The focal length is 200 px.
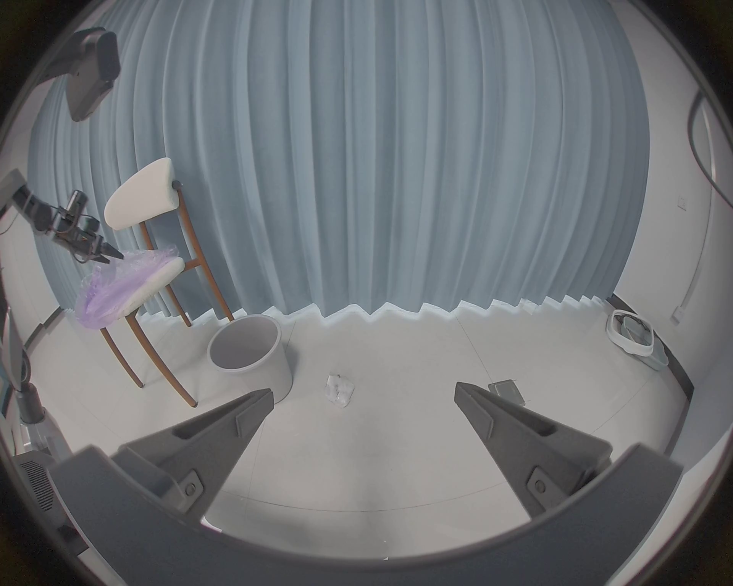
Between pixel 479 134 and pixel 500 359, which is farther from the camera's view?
pixel 500 359

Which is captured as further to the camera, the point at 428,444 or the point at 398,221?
the point at 398,221

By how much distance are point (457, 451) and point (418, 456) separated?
116 mm

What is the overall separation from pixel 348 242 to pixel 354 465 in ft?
2.55

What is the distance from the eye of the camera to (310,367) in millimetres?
705

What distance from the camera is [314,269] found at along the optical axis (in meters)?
0.80

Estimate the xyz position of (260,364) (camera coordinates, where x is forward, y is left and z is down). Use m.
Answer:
(0.453, 0.271, 0.182)

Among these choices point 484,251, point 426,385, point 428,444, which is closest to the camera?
point 428,444

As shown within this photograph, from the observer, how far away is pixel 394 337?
817mm

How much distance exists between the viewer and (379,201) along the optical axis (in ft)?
2.16

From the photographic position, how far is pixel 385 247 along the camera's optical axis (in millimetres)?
788

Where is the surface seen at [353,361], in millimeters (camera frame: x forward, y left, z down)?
(725, 47, 256)

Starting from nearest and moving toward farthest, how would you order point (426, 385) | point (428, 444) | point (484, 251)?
point (428, 444)
point (426, 385)
point (484, 251)

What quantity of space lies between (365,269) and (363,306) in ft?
0.66

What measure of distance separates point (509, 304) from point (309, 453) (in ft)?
3.74

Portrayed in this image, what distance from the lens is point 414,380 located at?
647 mm

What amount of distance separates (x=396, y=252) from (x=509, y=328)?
64.7cm

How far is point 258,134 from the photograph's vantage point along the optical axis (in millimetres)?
500

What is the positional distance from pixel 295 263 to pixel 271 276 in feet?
0.40

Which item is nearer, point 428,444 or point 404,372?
point 428,444

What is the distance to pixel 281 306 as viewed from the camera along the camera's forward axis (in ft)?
2.92

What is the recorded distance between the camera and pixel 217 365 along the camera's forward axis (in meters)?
0.42

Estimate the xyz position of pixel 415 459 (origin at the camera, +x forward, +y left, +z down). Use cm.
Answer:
(43.2, -13.7, 45.4)
